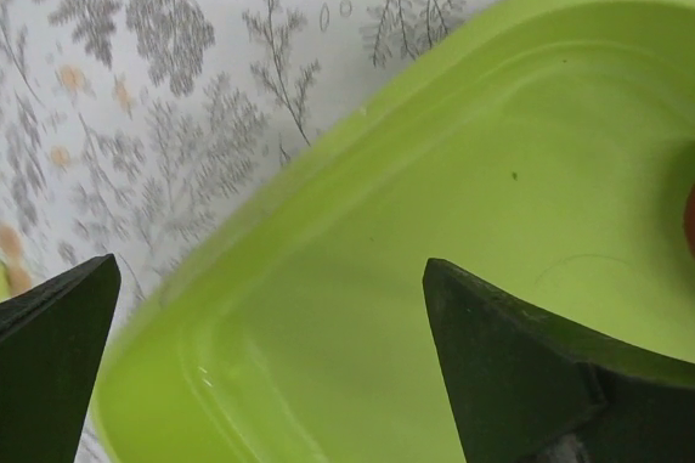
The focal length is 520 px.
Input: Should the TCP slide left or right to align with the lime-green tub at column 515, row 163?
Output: right
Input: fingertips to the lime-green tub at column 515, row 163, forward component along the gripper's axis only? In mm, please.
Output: Approximately 79 mm.
